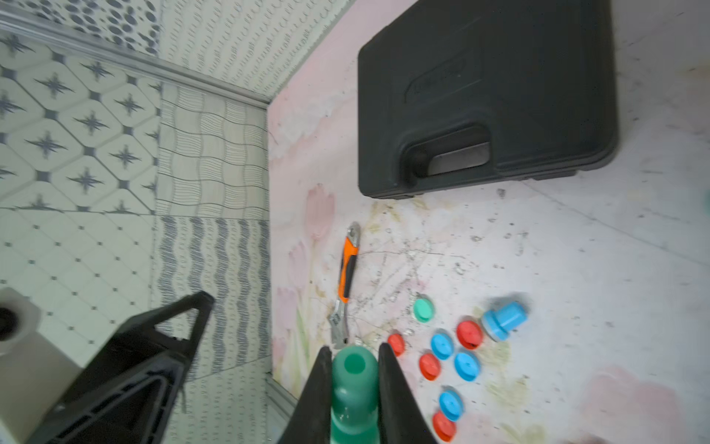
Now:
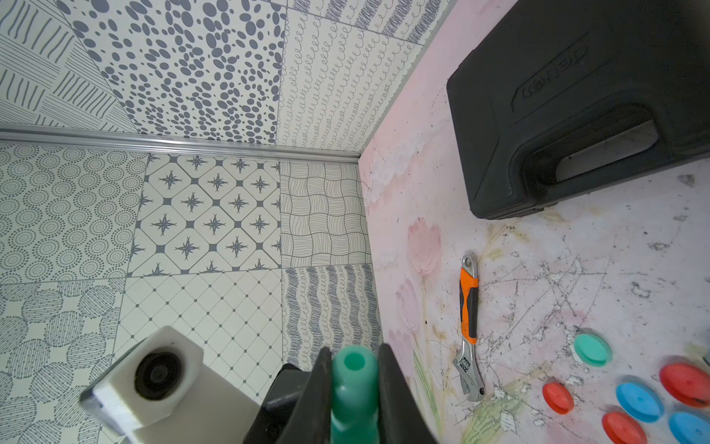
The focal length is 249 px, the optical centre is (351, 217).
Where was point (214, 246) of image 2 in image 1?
[46, 175]
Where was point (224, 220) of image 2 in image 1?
[64, 141]
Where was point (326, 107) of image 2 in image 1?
[231, 30]
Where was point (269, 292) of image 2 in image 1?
[135, 241]
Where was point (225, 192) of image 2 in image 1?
[69, 103]
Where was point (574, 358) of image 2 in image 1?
[411, 316]
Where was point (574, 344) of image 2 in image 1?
[413, 305]
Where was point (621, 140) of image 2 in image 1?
[473, 152]
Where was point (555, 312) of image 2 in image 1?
[406, 281]
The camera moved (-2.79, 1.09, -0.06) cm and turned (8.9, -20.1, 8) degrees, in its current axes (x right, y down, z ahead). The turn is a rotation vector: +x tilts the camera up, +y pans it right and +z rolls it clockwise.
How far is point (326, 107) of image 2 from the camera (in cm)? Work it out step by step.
In image 1: (231, 30)
Lens distortion: small, but non-square pixels can throw off triangulation
Depth by eye ≈ 63.9 cm
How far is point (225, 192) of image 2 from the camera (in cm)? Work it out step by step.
In image 1: (69, 103)
Lens distortion: small, but non-square pixels can throw off triangulation
Depth by eye ≈ 69.2 cm
